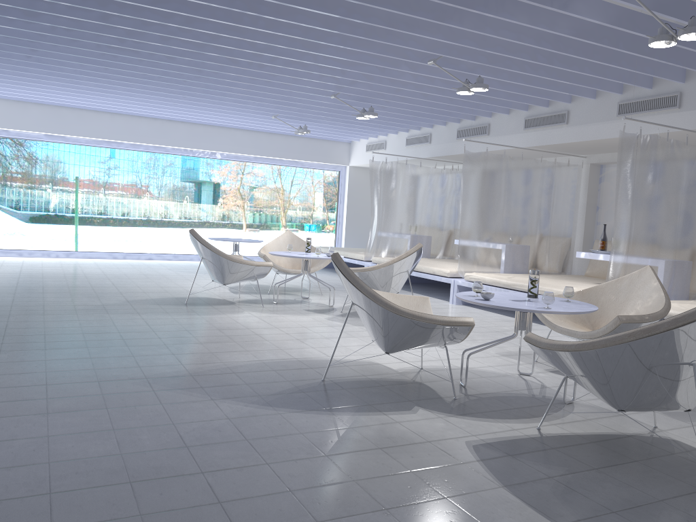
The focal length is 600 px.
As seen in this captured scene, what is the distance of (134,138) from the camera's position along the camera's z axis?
1018 centimetres

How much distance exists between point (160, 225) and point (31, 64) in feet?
18.1

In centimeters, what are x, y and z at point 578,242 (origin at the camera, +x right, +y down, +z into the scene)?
(311, -25, 816)

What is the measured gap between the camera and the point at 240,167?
1287cm

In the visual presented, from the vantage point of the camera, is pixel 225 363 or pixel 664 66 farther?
pixel 664 66

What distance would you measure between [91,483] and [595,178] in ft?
24.8

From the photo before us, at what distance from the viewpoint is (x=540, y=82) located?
6346 millimetres

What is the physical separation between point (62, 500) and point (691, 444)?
2.69 m

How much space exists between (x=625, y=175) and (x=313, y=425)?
389 cm

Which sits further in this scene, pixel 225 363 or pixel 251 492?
pixel 225 363

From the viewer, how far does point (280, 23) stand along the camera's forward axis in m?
5.01

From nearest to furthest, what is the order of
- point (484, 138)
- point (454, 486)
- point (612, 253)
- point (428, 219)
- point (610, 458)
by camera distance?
point (454, 486)
point (610, 458)
point (612, 253)
point (484, 138)
point (428, 219)

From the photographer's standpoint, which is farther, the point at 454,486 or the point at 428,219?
the point at 428,219

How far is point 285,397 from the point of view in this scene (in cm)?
316

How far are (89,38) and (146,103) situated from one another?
3331 mm

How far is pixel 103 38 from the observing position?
569 cm

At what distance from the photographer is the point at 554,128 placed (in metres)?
7.26

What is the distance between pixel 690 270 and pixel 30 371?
18.5ft

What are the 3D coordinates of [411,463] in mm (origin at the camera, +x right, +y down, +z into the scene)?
(255, 810, 2414)

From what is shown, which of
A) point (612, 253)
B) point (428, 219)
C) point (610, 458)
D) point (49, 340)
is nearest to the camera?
point (610, 458)

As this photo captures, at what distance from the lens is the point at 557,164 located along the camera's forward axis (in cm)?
787

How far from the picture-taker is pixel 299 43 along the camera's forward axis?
5.47 m

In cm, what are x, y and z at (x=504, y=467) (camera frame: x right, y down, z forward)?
(63, 83, 242)
